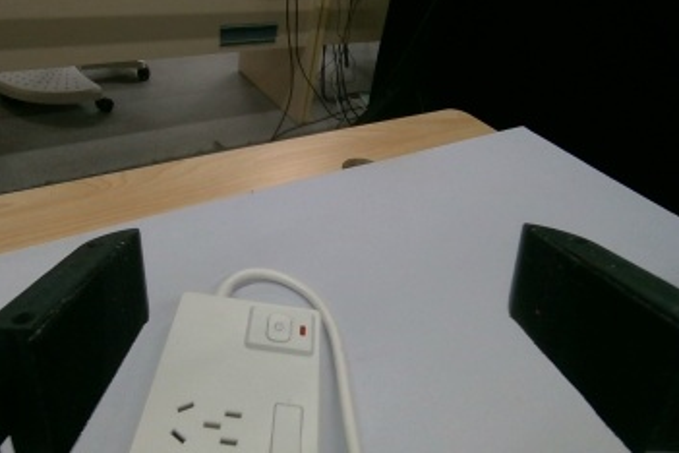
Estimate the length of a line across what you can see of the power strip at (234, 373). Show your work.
Real size ~ 8.3 cm
Opposite edges: (157, 372), (317, 375)
Size in the image = sqrt((317 - 157)**2 + (375 - 372)**2) = 160 px
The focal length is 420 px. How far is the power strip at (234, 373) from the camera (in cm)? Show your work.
Distance = focal length * real size / size in the image = 420 * 8.3 / 160 = 21.8 cm
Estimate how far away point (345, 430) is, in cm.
21.8
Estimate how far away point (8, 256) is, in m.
0.29
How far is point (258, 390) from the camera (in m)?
0.21
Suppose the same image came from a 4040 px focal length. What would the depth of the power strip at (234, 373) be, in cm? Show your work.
Distance = focal length * real size / size in the image = 4040 * 8.3 / 160 = 209.6 cm
